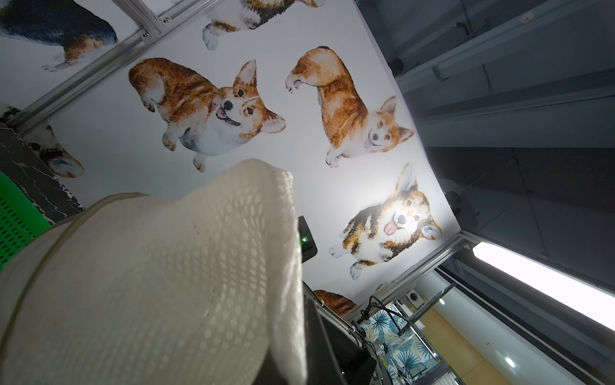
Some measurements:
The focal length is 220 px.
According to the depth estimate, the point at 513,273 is 0.561 m from the camera.
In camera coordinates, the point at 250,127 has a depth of 0.655 m.
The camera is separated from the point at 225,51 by 0.610 m.
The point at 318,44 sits 0.643 m from the camera.
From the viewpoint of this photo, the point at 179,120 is 0.623 m away.
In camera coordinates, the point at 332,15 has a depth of 0.637 m.
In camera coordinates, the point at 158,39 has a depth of 0.575 m.
